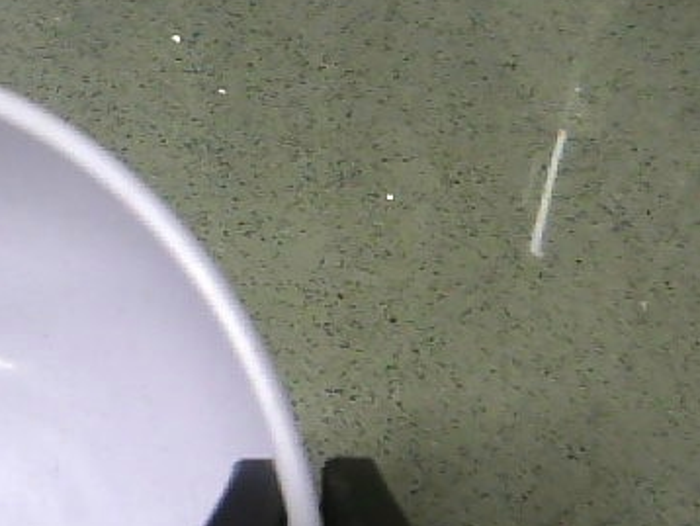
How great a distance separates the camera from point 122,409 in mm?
156

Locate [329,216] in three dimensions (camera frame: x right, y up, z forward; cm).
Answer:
(-1.0, 2.3, 47.1)

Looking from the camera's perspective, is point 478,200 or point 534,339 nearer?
point 534,339

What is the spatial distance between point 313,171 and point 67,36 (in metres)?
0.168

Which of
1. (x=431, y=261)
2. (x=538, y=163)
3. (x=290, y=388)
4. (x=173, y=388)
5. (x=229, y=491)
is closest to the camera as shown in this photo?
(x=229, y=491)

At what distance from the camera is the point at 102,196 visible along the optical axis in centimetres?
14.1

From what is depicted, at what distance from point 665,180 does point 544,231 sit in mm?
70

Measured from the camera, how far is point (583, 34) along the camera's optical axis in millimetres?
549

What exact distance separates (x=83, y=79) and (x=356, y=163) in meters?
0.157

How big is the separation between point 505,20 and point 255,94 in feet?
0.492

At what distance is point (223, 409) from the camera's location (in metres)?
0.144

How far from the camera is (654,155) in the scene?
1.631ft

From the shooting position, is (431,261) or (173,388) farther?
(431,261)

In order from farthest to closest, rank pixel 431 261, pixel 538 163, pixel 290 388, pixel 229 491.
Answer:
pixel 538 163 > pixel 431 261 > pixel 290 388 > pixel 229 491

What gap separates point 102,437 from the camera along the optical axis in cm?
15.7

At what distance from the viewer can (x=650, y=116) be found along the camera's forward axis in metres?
0.513

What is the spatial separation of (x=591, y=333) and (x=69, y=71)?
30.4cm

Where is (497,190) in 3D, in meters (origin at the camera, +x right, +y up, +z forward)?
(0.073, 0.036, 0.483)

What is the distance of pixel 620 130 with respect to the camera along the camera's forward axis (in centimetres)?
50.7

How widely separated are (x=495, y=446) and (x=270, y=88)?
230 mm

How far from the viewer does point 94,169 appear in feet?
0.431

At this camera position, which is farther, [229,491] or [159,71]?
[159,71]

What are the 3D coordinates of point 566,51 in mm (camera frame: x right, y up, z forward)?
(118, 115, 540)
